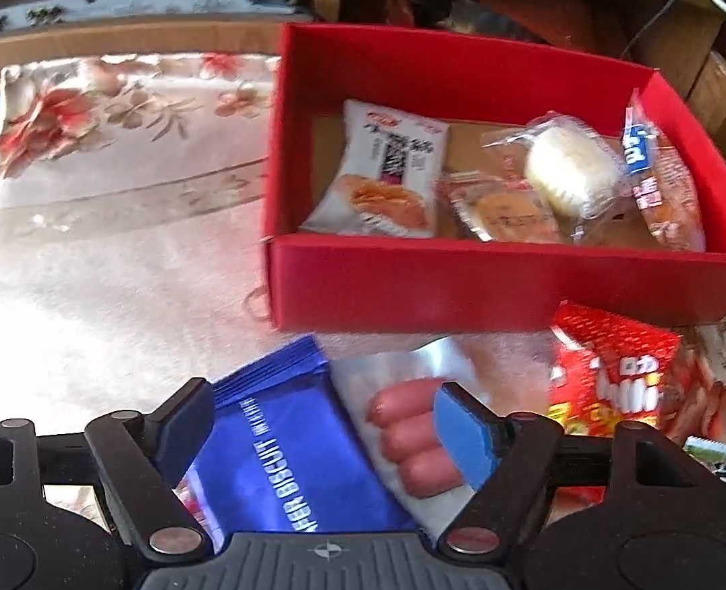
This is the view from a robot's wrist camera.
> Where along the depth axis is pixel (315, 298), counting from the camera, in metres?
Somewhere near 0.213m.
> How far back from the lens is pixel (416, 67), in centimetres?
It's about 31.0cm away.
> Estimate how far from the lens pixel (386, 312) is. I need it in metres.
Somewhere near 0.225m.
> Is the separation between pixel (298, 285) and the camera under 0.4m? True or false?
True
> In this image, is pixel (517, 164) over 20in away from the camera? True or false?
False
